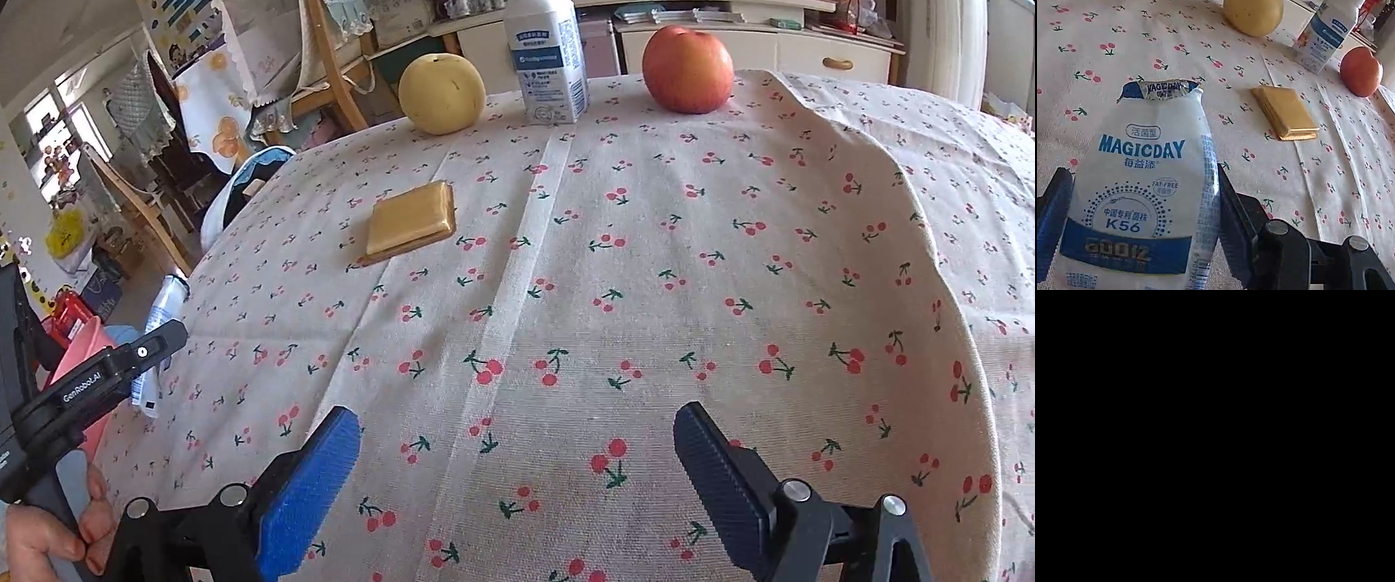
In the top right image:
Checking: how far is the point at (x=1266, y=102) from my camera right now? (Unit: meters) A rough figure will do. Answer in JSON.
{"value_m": 0.26}
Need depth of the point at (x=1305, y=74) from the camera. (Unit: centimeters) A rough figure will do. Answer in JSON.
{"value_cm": 37}
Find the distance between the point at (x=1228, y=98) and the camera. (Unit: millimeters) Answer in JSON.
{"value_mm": 246}
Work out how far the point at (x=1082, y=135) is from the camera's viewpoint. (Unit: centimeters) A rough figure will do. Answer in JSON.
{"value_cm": 15}
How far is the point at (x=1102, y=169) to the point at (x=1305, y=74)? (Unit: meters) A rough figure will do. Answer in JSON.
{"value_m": 0.33}
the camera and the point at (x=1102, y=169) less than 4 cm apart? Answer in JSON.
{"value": false}
